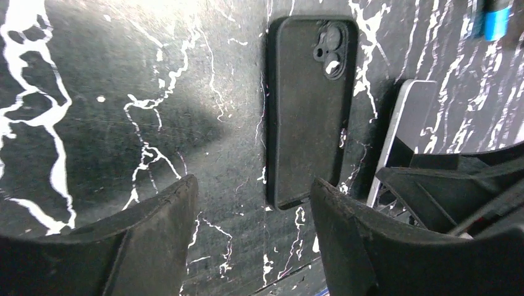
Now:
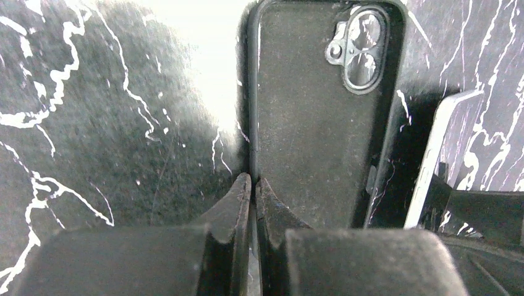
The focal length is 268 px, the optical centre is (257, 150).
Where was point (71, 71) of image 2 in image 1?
[182, 71]
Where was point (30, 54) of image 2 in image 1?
[161, 59]
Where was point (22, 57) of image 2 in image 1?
[156, 61]
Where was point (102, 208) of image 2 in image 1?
[181, 171]
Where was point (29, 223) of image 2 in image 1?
[134, 181]
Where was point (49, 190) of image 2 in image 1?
[151, 156]
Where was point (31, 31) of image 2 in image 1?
[165, 45]
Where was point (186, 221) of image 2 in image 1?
[233, 184]
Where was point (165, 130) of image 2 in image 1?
[230, 115]
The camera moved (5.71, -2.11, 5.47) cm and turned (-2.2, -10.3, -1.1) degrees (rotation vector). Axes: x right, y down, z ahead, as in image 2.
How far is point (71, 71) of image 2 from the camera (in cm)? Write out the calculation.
In image 1: (182, 71)
Lens distortion: small
With the camera's turn undone = (182, 71) rotated by (2.2, 10.3, 1.1) degrees = (233, 61)
Disparity in x = 233 − 71 = 162 px
Pixels from centre = 233 − 257 = -24 px
Depth = (focal length × move right − pixels from centre × move ahead) ÷ disparity = (268 × 5.71 − (-24) × 5.47) ÷ 162 = (1530.28 − (-131.28)) ÷ 162 = 1661.56 ÷ 162 = 10.3 cm
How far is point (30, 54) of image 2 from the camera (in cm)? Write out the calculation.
In image 1: (161, 59)
Lens distortion: small
With the camera's turn undone = (161, 59) rotated by (2.2, 10.3, 1.1) degrees = (213, 50)
Disparity in x = 213 − 30 = 183 px
Pixels from centre = 213 − 257 = -44 px
Depth = (focal length × move right − pixels from centre × move ahead) ÷ disparity = (268 × 5.71 − (-44) × 5.47) ÷ 183 = (1530.28 − (-240.68)) ÷ 183 = 1770.96 ÷ 183 = 9.7 cm
